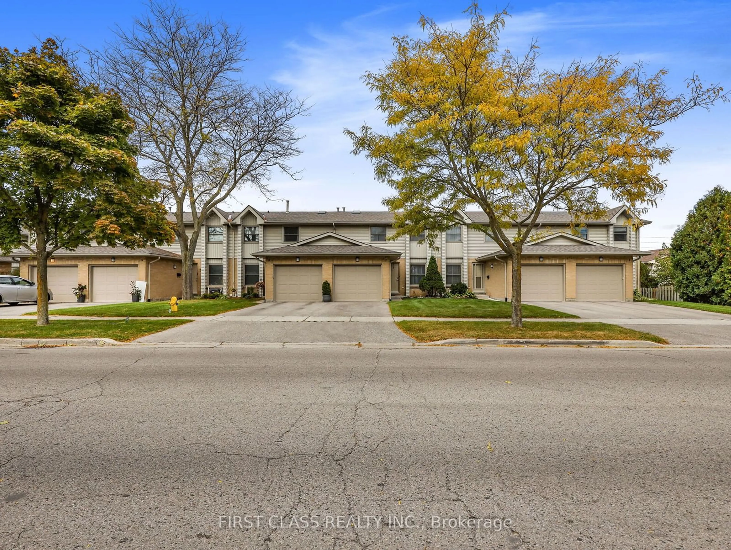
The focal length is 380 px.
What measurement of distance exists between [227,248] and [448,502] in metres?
26.8

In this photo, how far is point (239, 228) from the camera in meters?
27.2

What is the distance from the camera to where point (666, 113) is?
1016cm

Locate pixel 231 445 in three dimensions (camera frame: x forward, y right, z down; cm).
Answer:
(366, -131, 167)

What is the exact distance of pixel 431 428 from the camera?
409cm

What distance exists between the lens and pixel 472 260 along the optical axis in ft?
87.1

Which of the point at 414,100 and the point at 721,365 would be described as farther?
the point at 414,100

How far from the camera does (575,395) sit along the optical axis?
5.22m

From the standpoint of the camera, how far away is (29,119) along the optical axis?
10.9m

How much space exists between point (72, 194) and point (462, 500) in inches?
552

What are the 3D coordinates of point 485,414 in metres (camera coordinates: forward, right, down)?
(4.52, 1.44, 1.68)

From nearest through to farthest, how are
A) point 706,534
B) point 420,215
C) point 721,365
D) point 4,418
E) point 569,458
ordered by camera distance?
point 706,534 < point 569,458 < point 4,418 < point 721,365 < point 420,215

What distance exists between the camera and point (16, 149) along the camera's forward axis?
1072 centimetres

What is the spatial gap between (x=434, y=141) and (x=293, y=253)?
1305 cm

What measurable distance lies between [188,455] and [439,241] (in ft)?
79.4

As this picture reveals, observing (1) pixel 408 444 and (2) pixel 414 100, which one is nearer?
(1) pixel 408 444

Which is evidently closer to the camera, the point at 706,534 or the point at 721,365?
the point at 706,534

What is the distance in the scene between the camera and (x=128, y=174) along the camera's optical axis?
1191 centimetres

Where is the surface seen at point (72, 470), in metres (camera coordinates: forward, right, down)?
(3.19, -2.49, 1.66)

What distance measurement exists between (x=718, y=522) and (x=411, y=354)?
589 cm

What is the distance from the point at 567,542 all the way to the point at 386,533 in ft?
3.67

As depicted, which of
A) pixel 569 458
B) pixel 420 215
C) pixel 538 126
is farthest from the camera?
pixel 420 215

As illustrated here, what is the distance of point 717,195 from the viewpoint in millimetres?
19953
